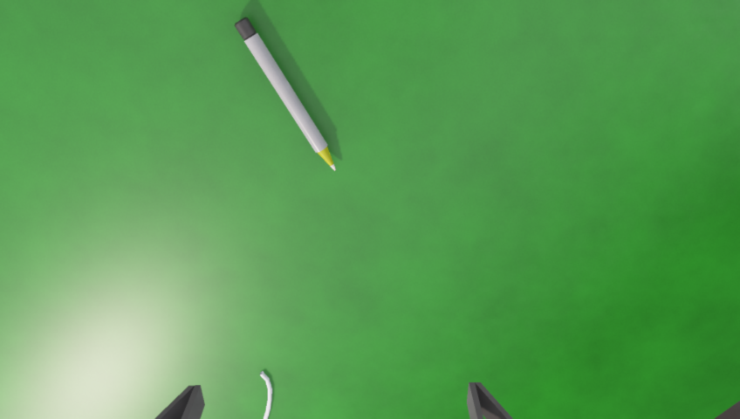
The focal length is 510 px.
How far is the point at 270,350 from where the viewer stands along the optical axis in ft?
1.366

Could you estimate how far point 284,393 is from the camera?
0.438 meters

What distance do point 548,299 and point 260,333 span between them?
0.229 meters

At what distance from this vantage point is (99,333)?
40.6 cm

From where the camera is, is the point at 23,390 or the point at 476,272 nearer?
the point at 476,272

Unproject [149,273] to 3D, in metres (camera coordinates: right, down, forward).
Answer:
(-0.165, 0.048, 0.382)

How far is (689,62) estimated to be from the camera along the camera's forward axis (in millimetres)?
317

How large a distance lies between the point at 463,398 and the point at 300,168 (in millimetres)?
251

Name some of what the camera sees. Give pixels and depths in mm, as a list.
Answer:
- pen [283,88]: 312 mm

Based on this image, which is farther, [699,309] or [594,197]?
[699,309]

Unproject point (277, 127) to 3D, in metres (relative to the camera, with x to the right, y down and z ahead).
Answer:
(-0.061, -0.054, 0.332)

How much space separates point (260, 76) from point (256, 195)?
82mm

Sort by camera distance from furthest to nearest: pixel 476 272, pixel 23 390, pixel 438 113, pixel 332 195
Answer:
pixel 23 390 > pixel 476 272 > pixel 332 195 > pixel 438 113

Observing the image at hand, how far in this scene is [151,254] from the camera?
1.227 ft

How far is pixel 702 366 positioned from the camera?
1.412ft

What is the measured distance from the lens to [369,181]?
1.149ft

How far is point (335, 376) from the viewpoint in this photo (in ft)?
1.411

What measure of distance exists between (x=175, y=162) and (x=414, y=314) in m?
0.209
